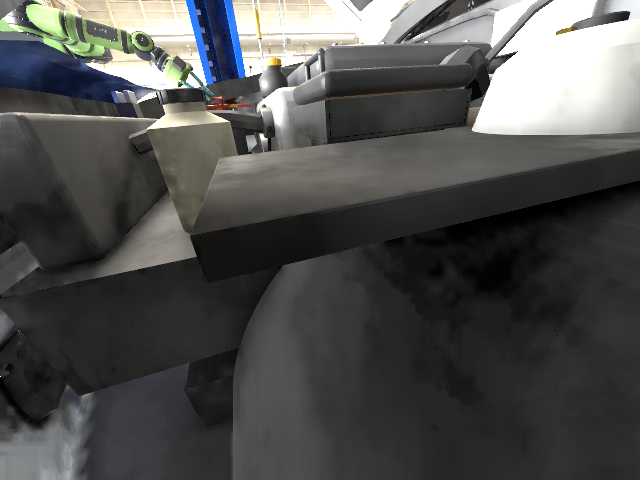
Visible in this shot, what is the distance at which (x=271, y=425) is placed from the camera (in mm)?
250

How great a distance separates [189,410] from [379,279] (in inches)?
24.97

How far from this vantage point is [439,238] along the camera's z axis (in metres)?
0.232

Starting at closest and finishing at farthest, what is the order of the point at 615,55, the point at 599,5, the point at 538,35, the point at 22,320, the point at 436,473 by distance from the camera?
the point at 436,473
the point at 615,55
the point at 22,320
the point at 599,5
the point at 538,35

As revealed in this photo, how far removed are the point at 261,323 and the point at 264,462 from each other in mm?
161

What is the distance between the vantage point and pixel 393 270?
0.236m

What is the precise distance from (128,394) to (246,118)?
77.2 centimetres

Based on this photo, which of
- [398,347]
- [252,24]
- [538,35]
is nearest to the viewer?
[398,347]

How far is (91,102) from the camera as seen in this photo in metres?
0.667

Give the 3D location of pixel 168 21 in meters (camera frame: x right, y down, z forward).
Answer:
(-4.773, -6.884, 7.734)

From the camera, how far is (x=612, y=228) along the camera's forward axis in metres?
0.167

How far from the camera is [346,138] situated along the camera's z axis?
0.362 metres

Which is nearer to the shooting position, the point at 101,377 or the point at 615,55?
the point at 615,55

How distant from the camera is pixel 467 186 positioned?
13.2 cm

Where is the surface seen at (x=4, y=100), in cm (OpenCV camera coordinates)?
(-51.6, -22.8, 40.2)

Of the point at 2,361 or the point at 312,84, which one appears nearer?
the point at 312,84

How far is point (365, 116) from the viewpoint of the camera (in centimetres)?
35.7

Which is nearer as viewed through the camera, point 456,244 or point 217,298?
point 456,244

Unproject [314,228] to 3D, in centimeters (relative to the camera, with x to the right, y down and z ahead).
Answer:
(-0.3, -0.5, 11.4)

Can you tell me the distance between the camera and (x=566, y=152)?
0.567 feet

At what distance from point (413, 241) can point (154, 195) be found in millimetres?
641

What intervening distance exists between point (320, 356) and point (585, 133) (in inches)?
13.06

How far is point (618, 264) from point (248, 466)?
367mm
